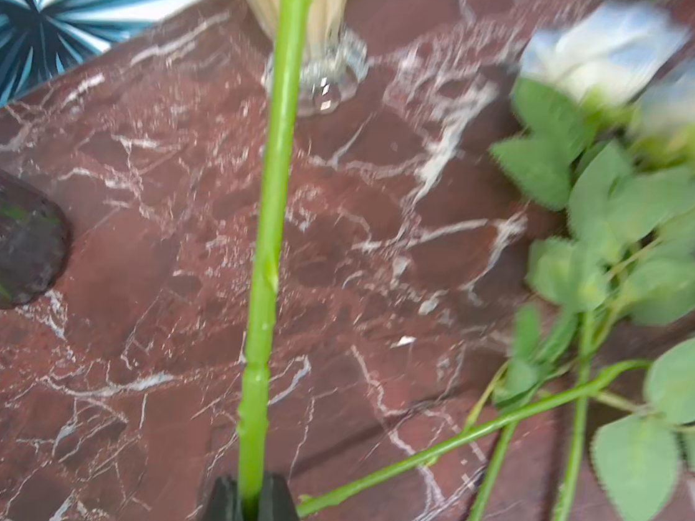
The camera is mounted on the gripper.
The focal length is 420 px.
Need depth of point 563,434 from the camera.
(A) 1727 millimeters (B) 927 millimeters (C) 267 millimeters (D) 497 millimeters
(C)

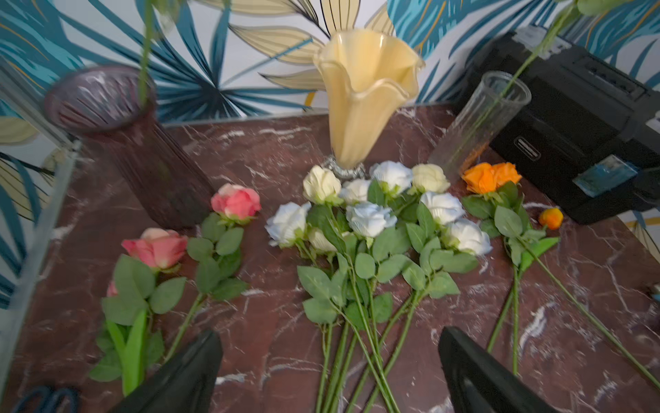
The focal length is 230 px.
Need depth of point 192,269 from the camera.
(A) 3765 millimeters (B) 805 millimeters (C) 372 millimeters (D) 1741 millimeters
(C)

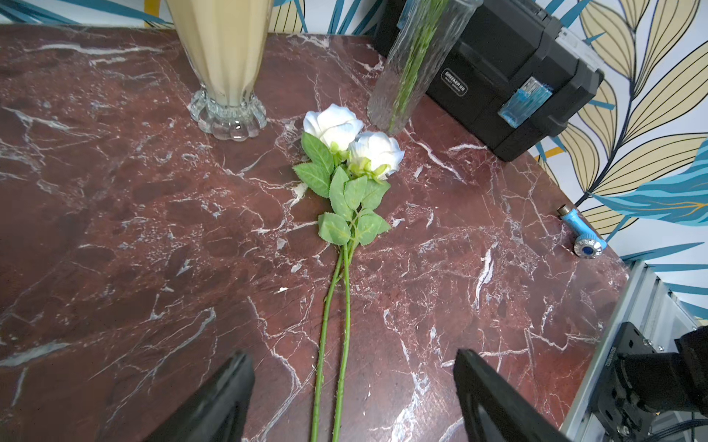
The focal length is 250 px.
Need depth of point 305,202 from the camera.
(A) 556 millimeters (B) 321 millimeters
(B)

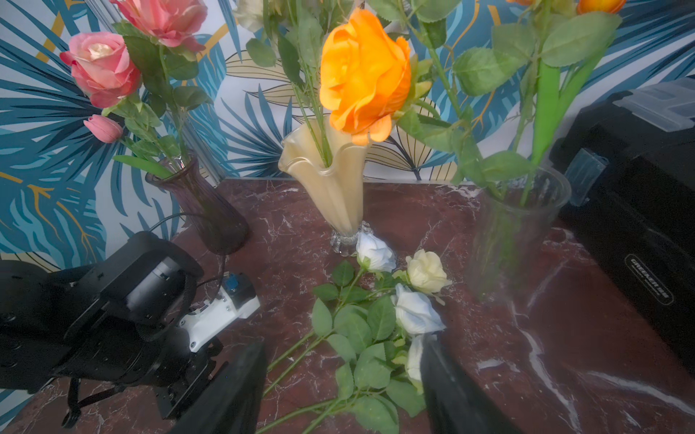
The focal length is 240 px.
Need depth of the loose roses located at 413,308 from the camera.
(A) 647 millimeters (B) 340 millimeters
(B)

